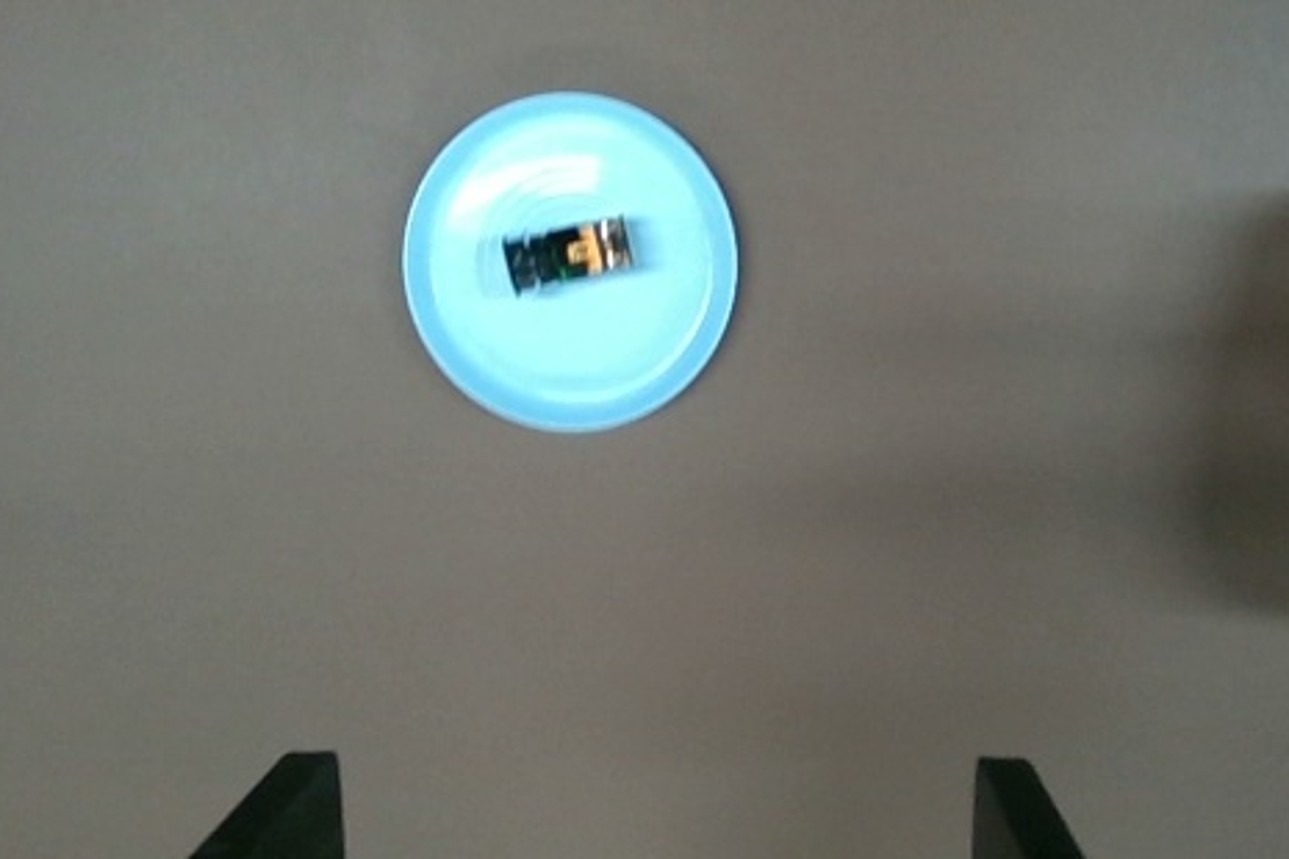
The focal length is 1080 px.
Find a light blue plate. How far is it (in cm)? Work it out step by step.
Position in the image: (586, 356)
Endpoints: (569, 95), (569, 430)
Apparent size = 430 - 95 = 335 px
Physical size ≈ 18.6 cm
Depth = focal length * physical size / apparent size = 1080 * 18.6 / 335 = 60.0 cm
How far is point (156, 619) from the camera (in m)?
0.642
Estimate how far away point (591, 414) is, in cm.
61.5
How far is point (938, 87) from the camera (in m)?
0.602
